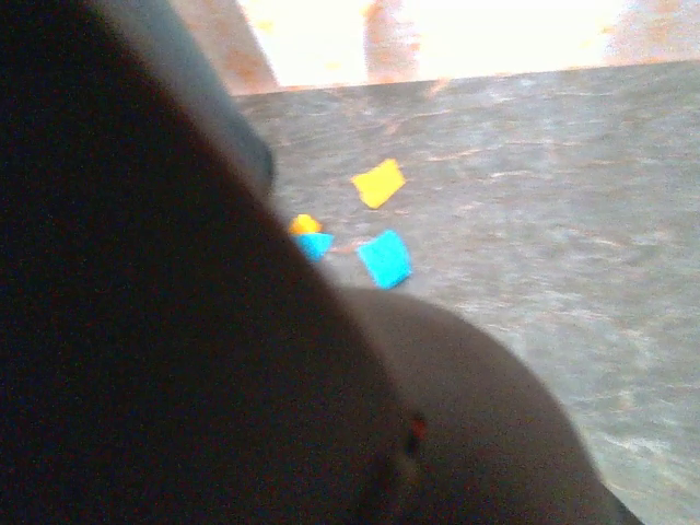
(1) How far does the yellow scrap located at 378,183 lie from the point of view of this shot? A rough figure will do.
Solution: ~18 inches
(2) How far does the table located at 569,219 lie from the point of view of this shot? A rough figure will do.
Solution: ~14 inches
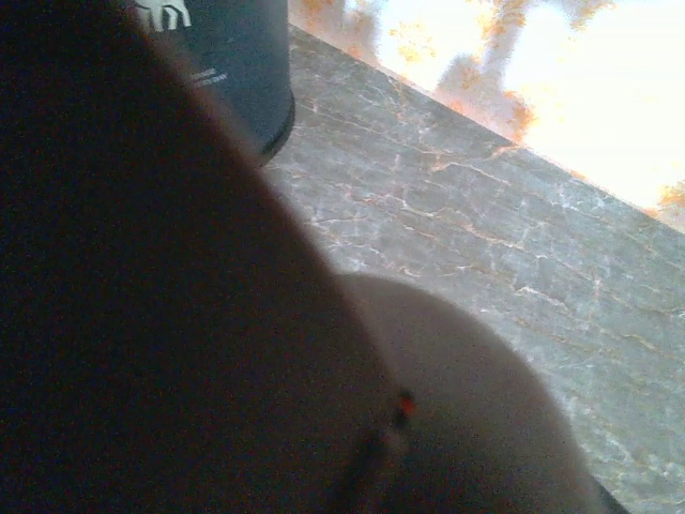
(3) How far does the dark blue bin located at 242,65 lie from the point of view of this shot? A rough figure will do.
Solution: ~11 inches
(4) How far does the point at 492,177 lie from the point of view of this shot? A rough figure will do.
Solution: ~15 inches
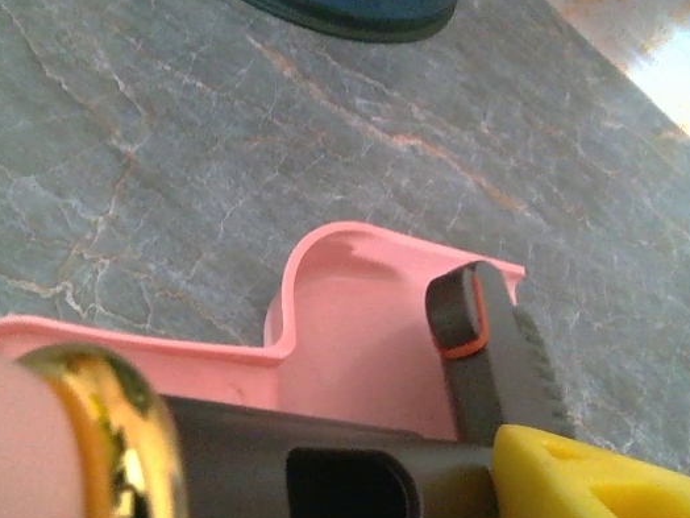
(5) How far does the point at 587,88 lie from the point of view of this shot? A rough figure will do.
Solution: ~16 inches
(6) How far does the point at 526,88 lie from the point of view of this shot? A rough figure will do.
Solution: ~14 inches
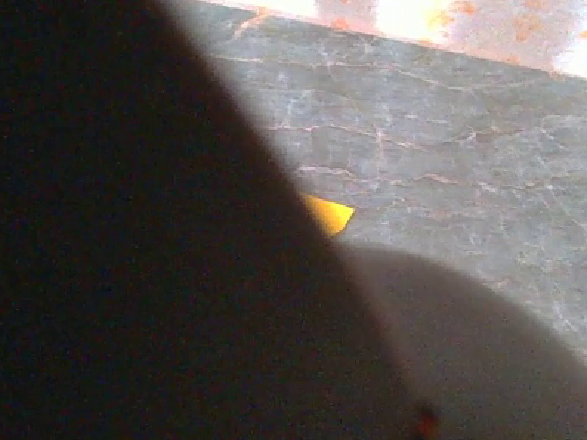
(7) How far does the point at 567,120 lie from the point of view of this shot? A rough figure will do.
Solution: ~16 inches
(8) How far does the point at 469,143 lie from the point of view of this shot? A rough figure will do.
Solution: ~16 inches
